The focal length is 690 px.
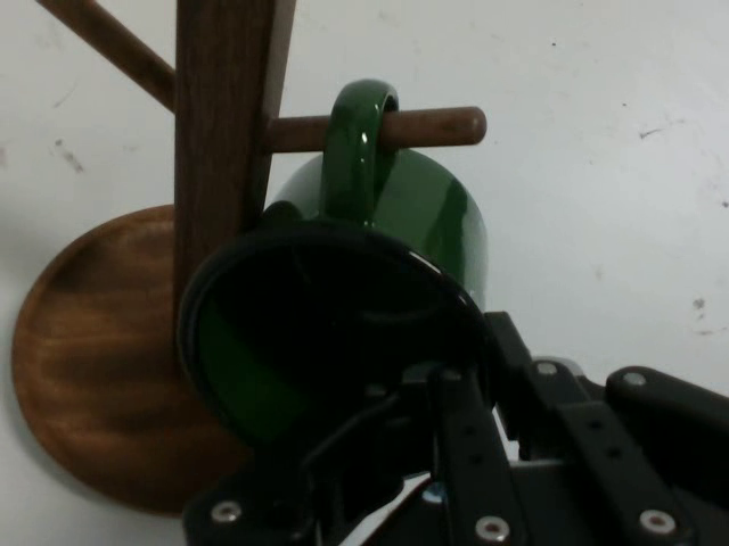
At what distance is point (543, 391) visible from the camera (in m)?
0.140

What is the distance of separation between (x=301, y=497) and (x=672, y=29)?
606 mm

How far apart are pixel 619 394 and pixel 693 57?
52.4cm

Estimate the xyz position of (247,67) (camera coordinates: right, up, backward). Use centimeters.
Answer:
(-2.9, 5.1, -17.1)

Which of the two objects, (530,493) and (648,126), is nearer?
(530,493)

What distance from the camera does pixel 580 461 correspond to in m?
0.112

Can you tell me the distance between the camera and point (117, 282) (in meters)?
0.296

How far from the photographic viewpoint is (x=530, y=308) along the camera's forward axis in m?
0.367

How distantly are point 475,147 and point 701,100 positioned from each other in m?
0.225

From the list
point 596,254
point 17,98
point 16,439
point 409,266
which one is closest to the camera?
point 409,266

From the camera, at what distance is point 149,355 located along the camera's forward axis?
282 millimetres

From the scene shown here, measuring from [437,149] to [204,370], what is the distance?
0.265 metres

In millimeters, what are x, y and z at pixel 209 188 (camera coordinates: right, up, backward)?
(-46, 25, -203)

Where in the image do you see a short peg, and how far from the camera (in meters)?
[433,126], 0.175 meters

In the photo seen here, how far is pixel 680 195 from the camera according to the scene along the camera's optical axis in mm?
461

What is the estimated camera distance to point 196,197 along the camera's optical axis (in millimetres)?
207

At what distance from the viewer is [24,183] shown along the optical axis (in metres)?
0.326

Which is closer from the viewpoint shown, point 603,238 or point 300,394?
point 300,394
